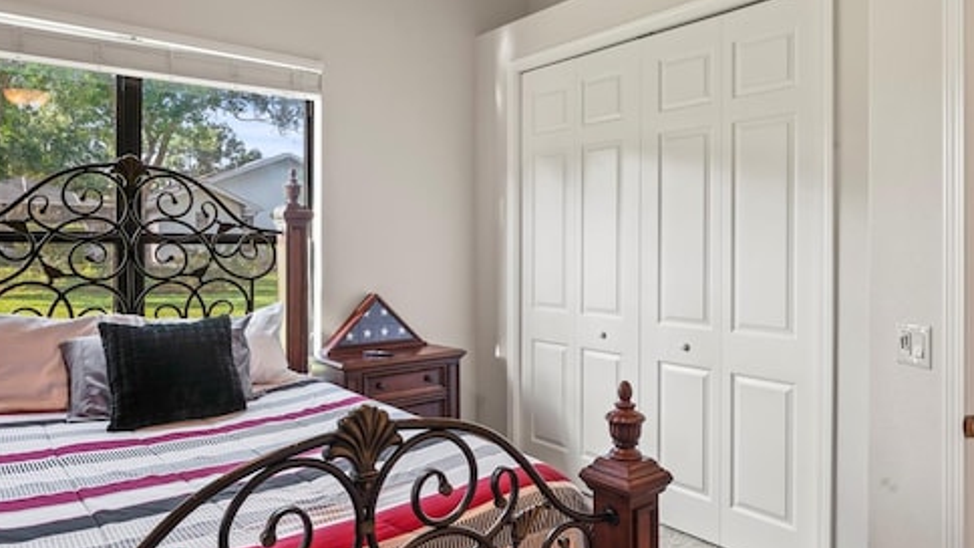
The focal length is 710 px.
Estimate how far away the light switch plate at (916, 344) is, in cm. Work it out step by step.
Edges: (914, 324), (914, 366)
True size ≈ 11.3 cm
Apparent size = 366 - 324 = 42 px
Distance from the camera = focal length · true size / apparent size = 710 · 11.3 / 42 = 191.0 cm
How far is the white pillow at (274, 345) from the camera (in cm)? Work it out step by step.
Edges: (261, 307), (275, 385)
True size ≈ 31.8 cm
Apparent size = √((275 - 261)² + (385 - 307)²) = 79 px
Distance from the camera = focal length · true size / apparent size = 710 · 31.8 / 79 = 285.8 cm
